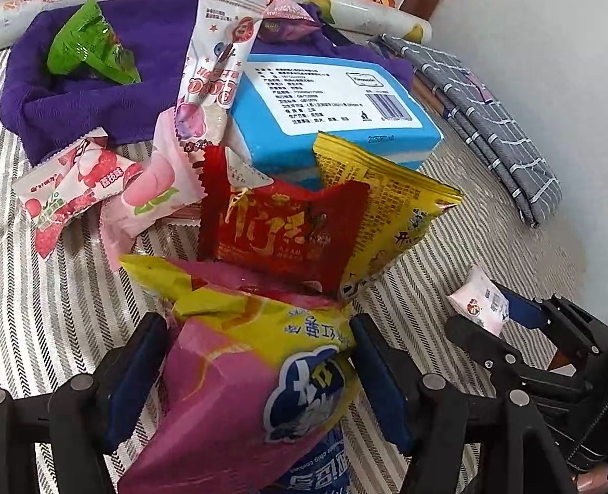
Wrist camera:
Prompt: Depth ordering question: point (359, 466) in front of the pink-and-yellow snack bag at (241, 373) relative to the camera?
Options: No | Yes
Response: No

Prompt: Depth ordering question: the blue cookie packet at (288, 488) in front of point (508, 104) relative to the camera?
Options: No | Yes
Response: Yes

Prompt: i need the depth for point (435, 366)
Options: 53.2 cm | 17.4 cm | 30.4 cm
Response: 17.4 cm

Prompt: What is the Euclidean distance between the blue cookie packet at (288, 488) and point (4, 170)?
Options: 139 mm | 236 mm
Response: 236 mm

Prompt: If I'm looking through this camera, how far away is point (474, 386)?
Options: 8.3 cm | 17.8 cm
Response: 17.8 cm

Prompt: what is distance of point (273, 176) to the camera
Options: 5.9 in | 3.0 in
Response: 5.9 in

